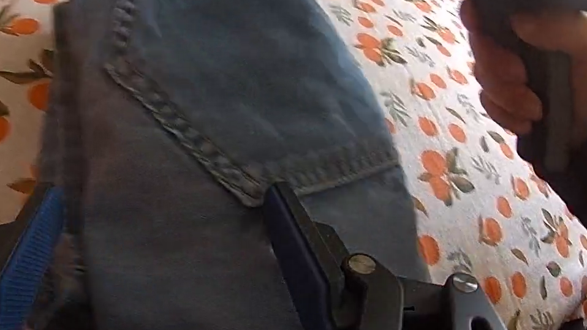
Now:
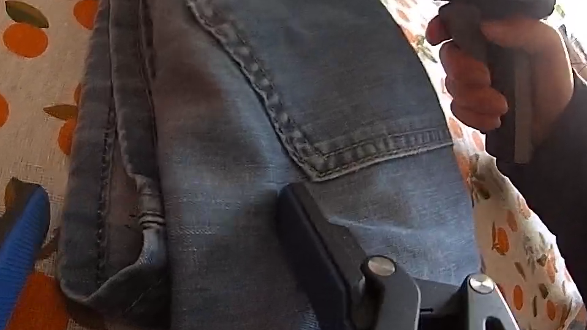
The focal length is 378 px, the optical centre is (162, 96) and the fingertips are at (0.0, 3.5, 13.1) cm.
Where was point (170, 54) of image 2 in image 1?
[92, 116]
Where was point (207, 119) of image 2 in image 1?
[125, 170]
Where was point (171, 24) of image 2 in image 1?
[93, 88]
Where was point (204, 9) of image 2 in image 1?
[119, 68]
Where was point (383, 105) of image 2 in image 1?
[316, 132]
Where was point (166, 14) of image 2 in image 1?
[88, 79]
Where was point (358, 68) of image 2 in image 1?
[288, 97]
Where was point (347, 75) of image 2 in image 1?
[275, 104]
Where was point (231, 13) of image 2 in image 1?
[144, 65]
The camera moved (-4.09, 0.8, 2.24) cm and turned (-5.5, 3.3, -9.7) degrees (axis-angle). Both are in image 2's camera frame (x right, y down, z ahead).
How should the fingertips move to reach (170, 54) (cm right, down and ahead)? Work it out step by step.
Same point in image 1: (92, 116)
Lens distortion: small
Corrected for the turn = (92, 116) rotated by (5.5, -3.3, 9.7) degrees = (70, 66)
Parallax in x = 70 - 170 = -100 px
Pixels from centre = 70 - 162 = -92 px
Depth = (focal length * move right - pixels from centre * move ahead) / parallax = (378 * (-4.09) - (-92) * 2.24) / (-100) = (-1546.02 - (-206.08)) / (-100) = -1339.94 / (-100) = 13.4 cm
Right of the camera = (x - centre x) * depth / focal length = (170 - 162) * 13.4 / 378 = 0.3 cm
Down from the camera = (y - centre y) * depth / focal length = (54 - 96) * 13.4 / 378 = -1.5 cm
Offset = (right, down, depth) - fingertips = (0.3, -1.5, 13.4) - (0.0, 3.5, 13.1) = (0.3, -5.0, 0.3) cm
Between the fingers? no
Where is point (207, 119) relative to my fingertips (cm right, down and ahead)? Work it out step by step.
Same point in image 1: (125, 170)
Lens distortion: small
Corrected for the turn = (125, 170) rotated by (5.5, -3.3, 9.7) degrees = (95, 124)
Parallax in x = 95 - 207 = -112 px
Pixels from centre = 95 - 162 = -67 px
Depth = (focal length * move right - pixels from centre * move ahead) / parallax = (378 * (-4.09) - (-67) * 2.24) / (-112) = (-1546.02 - (-150.08)) / (-112) = -1395.94 / (-112) = 12.5 cm
Right of the camera = (x - centre x) * depth / focal length = (207 - 162) * 12.5 / 378 = 1.5 cm
Down from the camera = (y - centre y) * depth / focal length = (119 - 96) * 12.5 / 378 = 0.8 cm
Offset = (right, down, depth) - fingertips = (1.5, 0.8, 12.5) - (0.0, 3.5, 13.1) = (1.5, -2.7, -0.6) cm
Between the fingers? no
